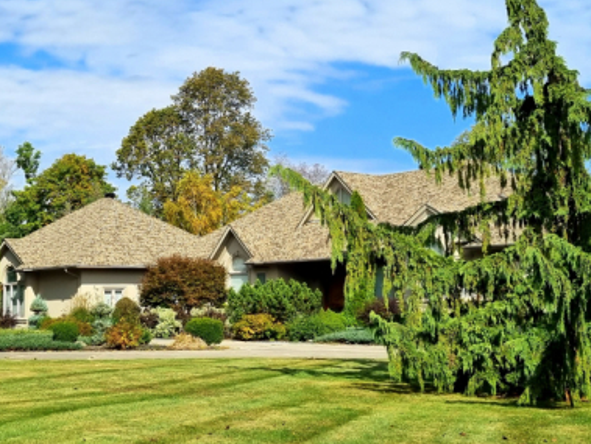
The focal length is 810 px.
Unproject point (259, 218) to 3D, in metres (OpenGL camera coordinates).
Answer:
(-1.89, 0.17, -41.54)

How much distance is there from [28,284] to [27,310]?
1374 millimetres

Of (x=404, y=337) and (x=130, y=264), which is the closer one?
(x=404, y=337)

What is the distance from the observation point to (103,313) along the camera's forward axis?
33.4 m

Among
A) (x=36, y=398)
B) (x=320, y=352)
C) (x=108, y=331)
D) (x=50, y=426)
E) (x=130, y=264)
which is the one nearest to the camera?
(x=50, y=426)

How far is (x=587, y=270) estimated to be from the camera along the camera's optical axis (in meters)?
12.9

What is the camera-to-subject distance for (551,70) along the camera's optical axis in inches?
553

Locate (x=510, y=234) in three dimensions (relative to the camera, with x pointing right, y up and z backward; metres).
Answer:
(3.78, -0.21, -14.85)

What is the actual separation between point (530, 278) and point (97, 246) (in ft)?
94.8

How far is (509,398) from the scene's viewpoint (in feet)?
46.2

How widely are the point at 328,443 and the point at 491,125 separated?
694cm

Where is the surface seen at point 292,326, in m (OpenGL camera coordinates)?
(-0.18, -4.07, -31.89)

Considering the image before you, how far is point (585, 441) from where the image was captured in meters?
9.71

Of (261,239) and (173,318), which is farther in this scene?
(261,239)

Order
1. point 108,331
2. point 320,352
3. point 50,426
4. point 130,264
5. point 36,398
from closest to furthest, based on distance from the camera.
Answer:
1. point 50,426
2. point 36,398
3. point 320,352
4. point 108,331
5. point 130,264

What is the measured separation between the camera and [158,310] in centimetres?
3308

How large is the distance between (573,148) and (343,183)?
2374 centimetres

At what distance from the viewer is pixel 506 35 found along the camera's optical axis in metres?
14.1

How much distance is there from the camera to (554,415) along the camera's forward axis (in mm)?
12096

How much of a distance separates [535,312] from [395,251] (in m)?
2.44

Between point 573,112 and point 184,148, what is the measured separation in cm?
5147

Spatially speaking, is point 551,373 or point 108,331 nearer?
point 551,373

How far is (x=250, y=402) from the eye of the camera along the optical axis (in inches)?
495
